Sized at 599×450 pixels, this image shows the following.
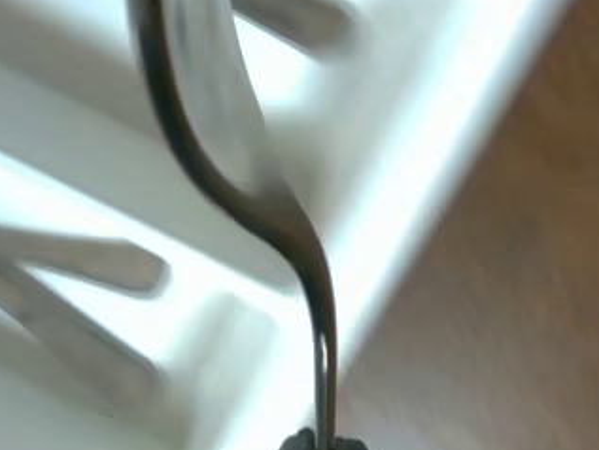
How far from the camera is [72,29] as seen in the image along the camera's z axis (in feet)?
0.662

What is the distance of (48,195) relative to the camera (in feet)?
0.711

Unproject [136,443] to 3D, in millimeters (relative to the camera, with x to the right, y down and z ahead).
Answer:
(-62, 83, 233)

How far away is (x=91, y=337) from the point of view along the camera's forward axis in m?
0.228

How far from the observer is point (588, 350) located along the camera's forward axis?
22.3 cm

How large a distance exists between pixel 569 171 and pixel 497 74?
0.069 metres

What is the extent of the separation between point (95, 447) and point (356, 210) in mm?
138

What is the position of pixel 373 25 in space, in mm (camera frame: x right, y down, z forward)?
(24, -63, 196)

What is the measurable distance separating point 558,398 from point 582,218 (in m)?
0.070

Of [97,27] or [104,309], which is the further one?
[104,309]

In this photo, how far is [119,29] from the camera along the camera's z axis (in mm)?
201

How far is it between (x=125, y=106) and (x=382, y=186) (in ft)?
0.314

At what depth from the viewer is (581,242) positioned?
0.214m

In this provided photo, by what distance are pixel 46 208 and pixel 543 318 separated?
7.19 inches

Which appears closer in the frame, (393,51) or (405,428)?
(393,51)

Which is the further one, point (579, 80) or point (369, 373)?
point (369, 373)

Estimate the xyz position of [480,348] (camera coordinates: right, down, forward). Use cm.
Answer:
(6.7, 4.6, 22.4)

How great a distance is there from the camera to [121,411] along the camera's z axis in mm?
234

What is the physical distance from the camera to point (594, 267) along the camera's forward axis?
21.5 centimetres

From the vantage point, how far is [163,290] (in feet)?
0.732

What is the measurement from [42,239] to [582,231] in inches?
7.54
